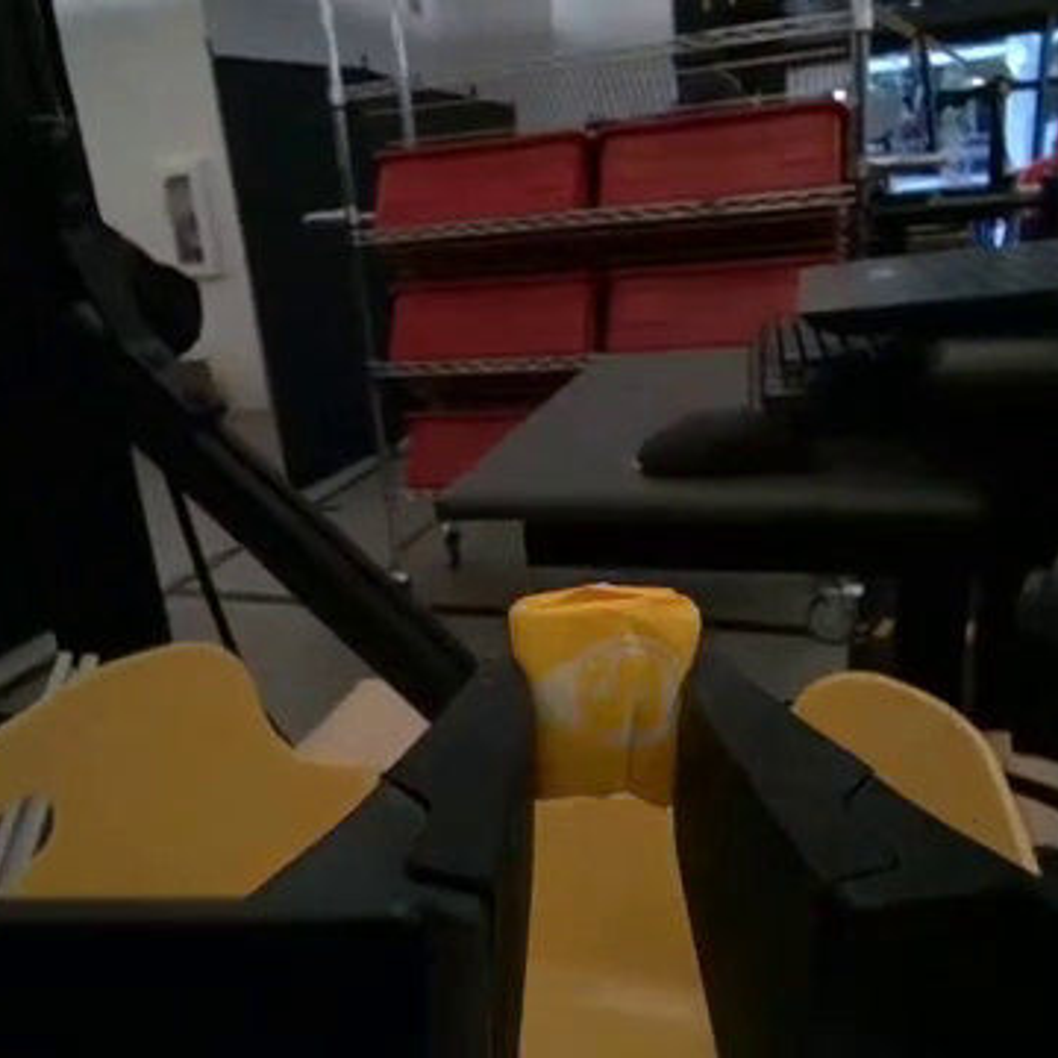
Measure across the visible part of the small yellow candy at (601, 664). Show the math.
Physical span ≈ 2.2 cm
Endpoints: (594, 794), (606, 586)
Span in pixels = √((606 - 594)² + (794 - 586)²) = 208 px
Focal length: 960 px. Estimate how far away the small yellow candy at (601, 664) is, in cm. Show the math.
Depth = focal length · physical span / span in pixels = 960 · 2.2 / 208 = 10.2 cm
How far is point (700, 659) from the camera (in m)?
0.101
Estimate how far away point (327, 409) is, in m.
3.359
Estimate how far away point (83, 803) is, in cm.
30.0
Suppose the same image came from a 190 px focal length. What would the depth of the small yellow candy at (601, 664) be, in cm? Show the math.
Depth = focal length · physical span / span in pixels = 190 · 2.2 / 208 = 2.0 cm
